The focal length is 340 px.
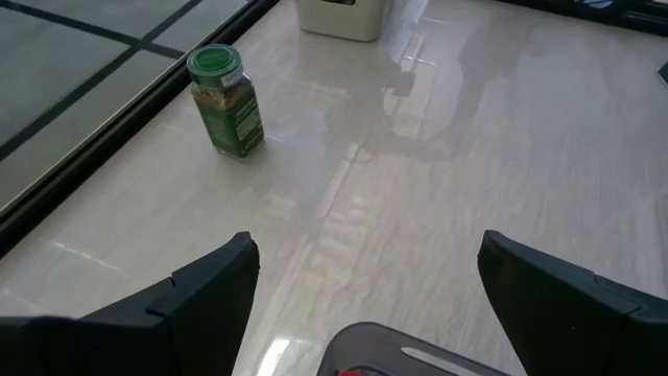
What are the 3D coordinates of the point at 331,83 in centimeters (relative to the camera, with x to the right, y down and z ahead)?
(-0.7, -14.1, 43.7)

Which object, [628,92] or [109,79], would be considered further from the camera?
[109,79]

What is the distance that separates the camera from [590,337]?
6.4 centimetres

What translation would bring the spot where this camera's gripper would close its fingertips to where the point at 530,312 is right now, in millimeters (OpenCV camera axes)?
(36, 10, -29)

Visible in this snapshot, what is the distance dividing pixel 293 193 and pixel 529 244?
0.231 meters

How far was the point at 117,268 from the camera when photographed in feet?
0.971

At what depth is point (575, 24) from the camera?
1.716ft

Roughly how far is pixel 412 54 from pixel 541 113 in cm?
18.4

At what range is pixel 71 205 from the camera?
33.1 centimetres

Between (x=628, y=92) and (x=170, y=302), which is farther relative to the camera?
(x=628, y=92)

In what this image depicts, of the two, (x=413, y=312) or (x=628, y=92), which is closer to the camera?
(x=413, y=312)

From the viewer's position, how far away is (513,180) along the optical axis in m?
0.355

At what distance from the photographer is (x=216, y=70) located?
28.5 centimetres

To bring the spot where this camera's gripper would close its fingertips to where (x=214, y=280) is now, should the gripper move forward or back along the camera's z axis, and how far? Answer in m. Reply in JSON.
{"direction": "back", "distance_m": 0.035}

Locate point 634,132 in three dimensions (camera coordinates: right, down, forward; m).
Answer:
(0.352, -0.071, 0.396)

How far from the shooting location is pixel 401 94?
16.83 inches

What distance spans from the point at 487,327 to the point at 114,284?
317mm

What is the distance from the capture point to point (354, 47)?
1.578 feet

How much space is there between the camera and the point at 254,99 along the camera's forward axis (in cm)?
32.9

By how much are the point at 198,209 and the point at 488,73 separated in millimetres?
402

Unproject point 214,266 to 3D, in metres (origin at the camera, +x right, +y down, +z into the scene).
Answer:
(-0.029, 0.018, 0.079)

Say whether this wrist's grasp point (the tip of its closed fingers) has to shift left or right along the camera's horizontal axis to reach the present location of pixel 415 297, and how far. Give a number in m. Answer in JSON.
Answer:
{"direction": "right", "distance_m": 0.057}

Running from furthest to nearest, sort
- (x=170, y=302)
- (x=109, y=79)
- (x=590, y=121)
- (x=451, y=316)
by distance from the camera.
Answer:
(x=109, y=79), (x=590, y=121), (x=451, y=316), (x=170, y=302)

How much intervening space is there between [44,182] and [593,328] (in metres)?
0.424

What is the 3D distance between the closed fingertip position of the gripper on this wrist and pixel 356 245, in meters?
0.205

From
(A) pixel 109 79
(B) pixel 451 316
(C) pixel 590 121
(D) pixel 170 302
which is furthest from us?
(A) pixel 109 79

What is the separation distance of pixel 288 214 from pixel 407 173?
0.132m
